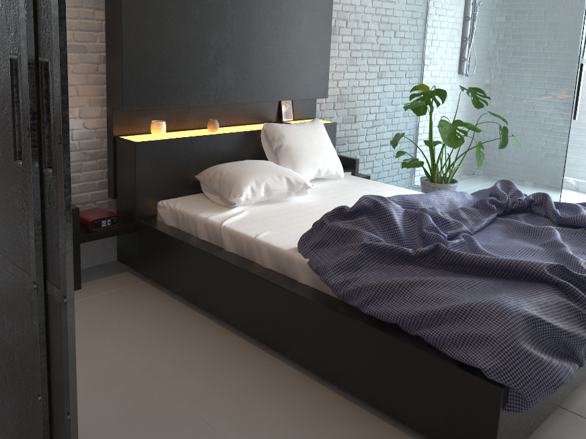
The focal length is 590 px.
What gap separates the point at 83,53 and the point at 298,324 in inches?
73.8

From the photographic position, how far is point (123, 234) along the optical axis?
3275 millimetres

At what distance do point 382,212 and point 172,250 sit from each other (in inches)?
44.9

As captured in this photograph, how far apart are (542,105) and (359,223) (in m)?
2.93

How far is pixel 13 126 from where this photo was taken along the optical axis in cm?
151

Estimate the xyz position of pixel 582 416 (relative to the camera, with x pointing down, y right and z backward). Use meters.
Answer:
(0.74, 1.10, -2.34)

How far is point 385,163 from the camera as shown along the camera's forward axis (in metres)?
5.39

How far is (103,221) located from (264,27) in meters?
1.60

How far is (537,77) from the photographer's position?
15.5 ft

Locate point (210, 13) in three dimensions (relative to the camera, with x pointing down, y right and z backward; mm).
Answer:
(-1222, -494, -3434)

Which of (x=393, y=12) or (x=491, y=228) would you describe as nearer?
(x=491, y=228)

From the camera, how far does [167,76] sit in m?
3.34

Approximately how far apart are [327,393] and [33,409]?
3.65 feet

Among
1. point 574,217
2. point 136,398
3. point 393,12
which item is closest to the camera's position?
point 136,398

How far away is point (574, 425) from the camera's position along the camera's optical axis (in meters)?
2.28

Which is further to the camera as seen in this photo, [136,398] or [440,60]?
[440,60]

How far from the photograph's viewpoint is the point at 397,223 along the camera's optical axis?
2.58 meters

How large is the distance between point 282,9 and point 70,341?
2.89m

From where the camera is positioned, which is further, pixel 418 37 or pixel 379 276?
pixel 418 37

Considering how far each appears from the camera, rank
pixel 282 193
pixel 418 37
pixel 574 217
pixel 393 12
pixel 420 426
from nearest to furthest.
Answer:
pixel 420 426, pixel 574 217, pixel 282 193, pixel 393 12, pixel 418 37

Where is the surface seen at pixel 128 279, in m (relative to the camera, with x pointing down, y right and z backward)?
(0.33, -0.91, -3.37)

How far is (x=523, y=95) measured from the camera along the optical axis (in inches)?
190

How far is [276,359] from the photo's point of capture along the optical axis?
263cm
